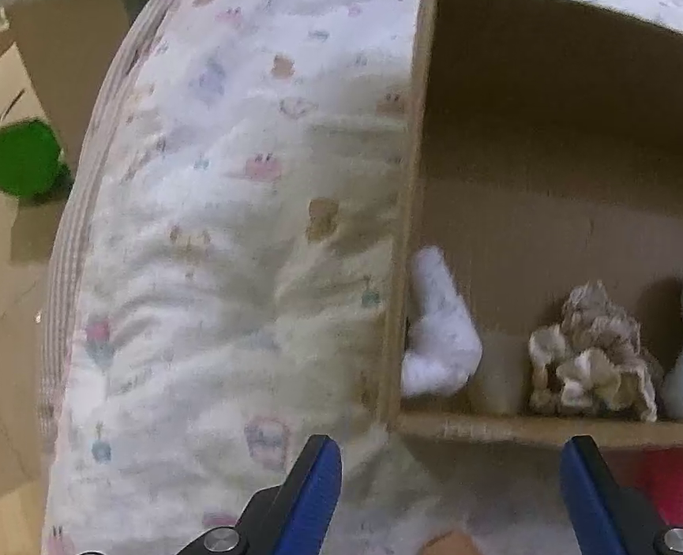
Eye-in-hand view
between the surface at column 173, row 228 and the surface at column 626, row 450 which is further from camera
The surface at column 173, row 228.
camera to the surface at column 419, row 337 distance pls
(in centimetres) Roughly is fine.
21 centimetres.
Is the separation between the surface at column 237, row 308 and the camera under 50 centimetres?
Yes.
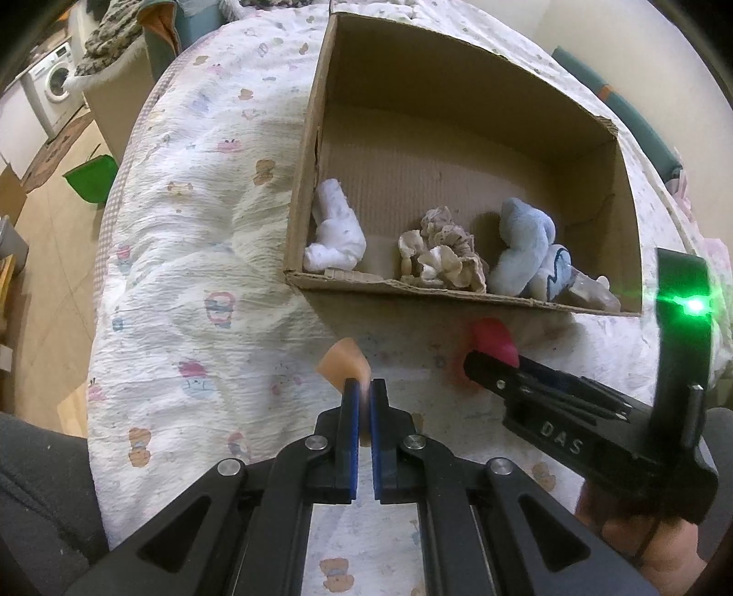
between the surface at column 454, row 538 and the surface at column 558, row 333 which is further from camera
The surface at column 558, row 333.
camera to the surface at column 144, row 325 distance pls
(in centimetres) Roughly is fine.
15 centimetres.
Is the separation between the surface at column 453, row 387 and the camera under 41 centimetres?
Yes.
